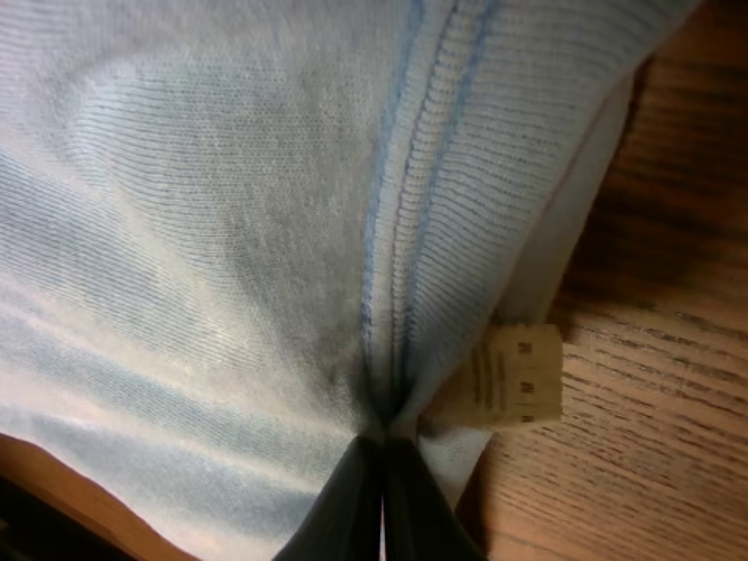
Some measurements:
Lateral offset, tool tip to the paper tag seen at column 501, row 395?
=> Right: 0.9 in
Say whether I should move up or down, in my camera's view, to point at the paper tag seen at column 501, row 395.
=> Up
